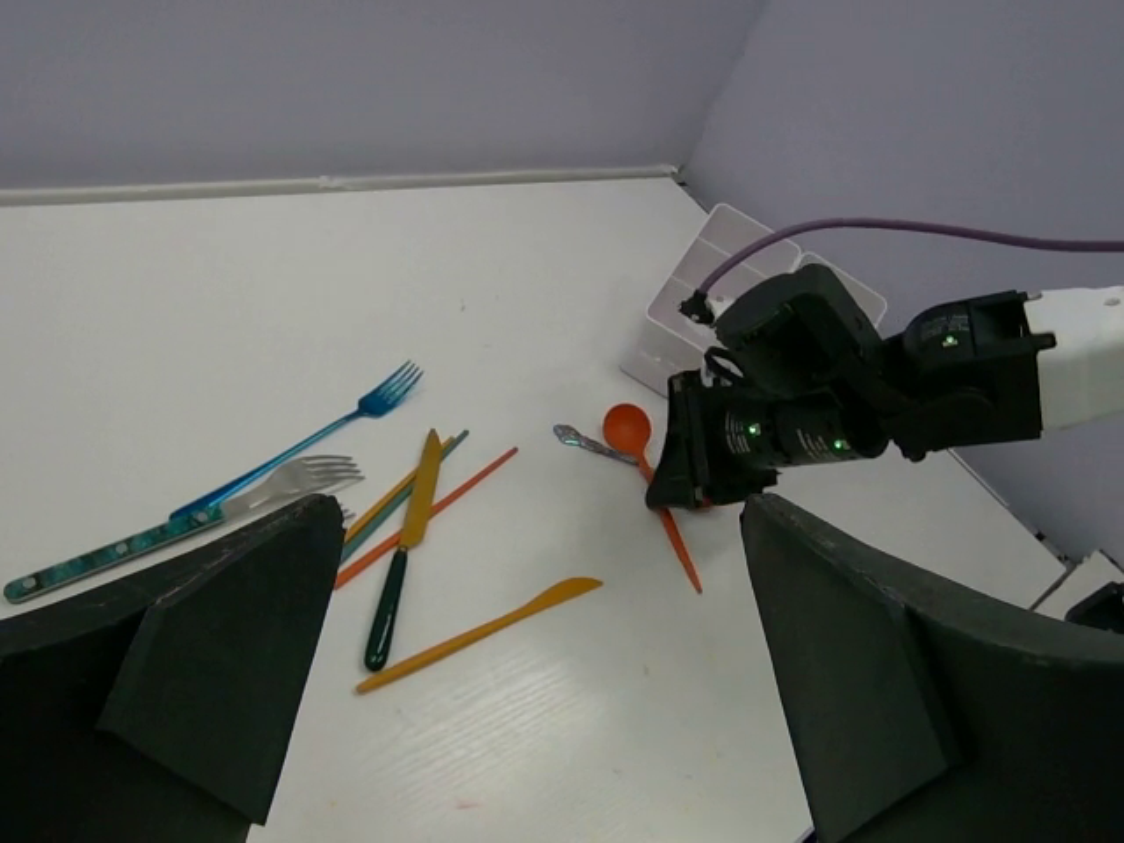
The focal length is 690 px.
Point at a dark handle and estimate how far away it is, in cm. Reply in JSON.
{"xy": [376, 657], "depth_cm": 41.0}
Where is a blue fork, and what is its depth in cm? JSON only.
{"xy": [396, 387], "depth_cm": 55.7}
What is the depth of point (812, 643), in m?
0.108
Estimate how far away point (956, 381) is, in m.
0.351
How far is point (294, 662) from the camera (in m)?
0.122
